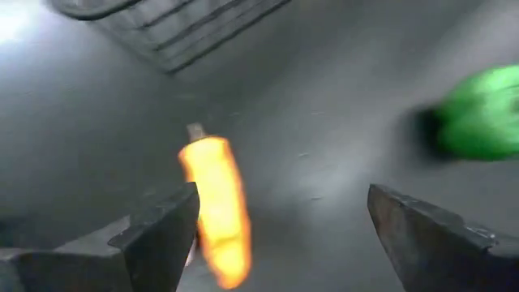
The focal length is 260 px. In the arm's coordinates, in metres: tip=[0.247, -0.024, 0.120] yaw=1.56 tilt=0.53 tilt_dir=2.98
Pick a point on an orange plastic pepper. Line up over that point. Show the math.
Orange plastic pepper: pixel (206, 157)
Going straight down, the gripper lands at: (261, 195)
Error right in the picture ~ -0.047 m
Error up in the picture ~ 0.029 m
Picture right, in the arm's axes = (cos(yaw), sin(yaw)) = (cos(1.56), sin(1.56)) = (0.011, 1.000)
Picture up, in the arm's axes = (-sin(yaw), cos(yaw)) = (-1.000, 0.011)
Move = error right * picture right + error up * picture up = -0.047 * (0.011, 1.000) + 0.029 * (-1.000, 0.011) = (-0.030, -0.047) m
Target = tip + move = (0.247, -0.024) + (-0.030, -0.047) = (0.217, -0.071) m
Length of the move = sqrt((-0.030)**2 + (-0.047)**2) = 0.056 m
Already lined up (within 0.02 m)? 0.056 >= 0.02, so no
